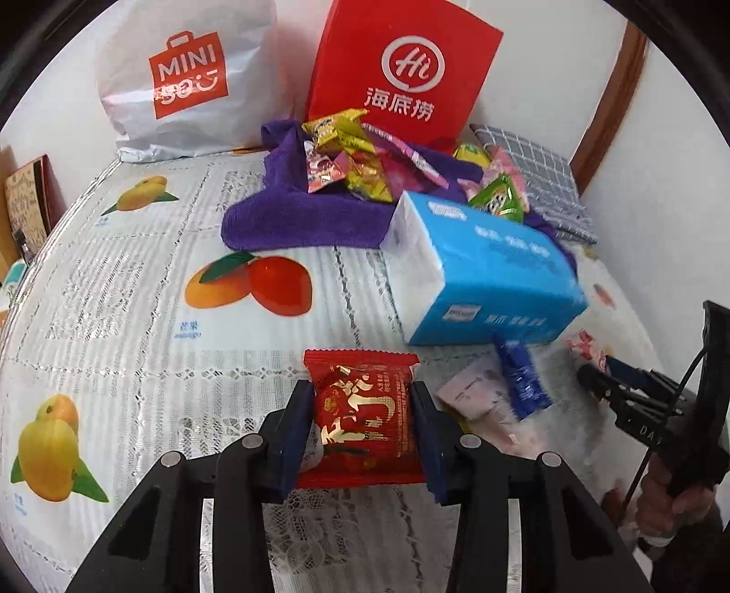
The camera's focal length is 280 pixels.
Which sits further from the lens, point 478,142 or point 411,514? point 478,142
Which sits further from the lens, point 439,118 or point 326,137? point 439,118
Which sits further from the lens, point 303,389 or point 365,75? point 365,75
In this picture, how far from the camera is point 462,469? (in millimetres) around 66 mm
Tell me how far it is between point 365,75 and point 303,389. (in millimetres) around 358 mm
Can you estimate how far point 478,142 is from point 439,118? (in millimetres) around 137 mm
